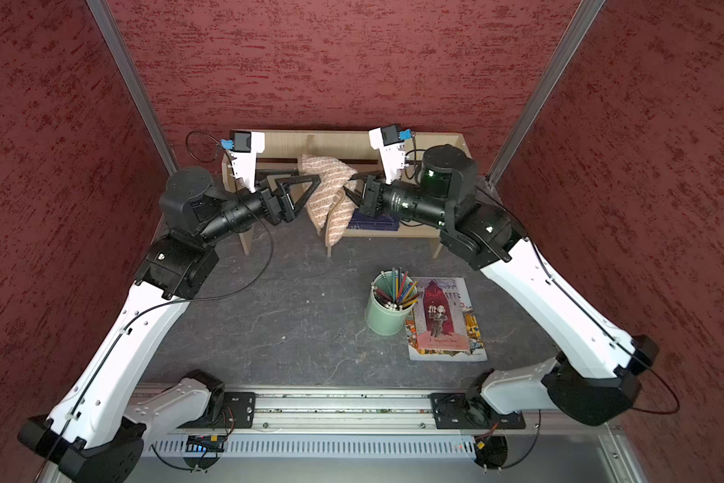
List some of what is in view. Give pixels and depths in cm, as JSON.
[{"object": "mint green pencil cup", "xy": [392, 294], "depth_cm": 82.9}, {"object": "bundle of coloured pencils", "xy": [397, 294], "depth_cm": 82.5}]
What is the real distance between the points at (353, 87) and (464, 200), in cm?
64.5
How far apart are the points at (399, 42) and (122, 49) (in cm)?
73.9
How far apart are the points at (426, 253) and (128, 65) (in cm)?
101.9
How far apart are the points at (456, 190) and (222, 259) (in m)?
0.77
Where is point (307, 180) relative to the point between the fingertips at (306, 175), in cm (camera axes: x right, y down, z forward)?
0.3, 1.2, -4.7
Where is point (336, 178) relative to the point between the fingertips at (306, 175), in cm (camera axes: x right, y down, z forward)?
5.0, 0.7, -0.8
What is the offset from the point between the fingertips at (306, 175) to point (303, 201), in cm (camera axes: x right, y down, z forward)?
-0.3, 4.5, -4.9
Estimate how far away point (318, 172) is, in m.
0.58
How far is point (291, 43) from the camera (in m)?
0.89
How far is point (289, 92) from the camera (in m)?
1.00
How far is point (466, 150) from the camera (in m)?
0.79
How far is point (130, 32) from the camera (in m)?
0.87
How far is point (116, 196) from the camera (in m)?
0.91
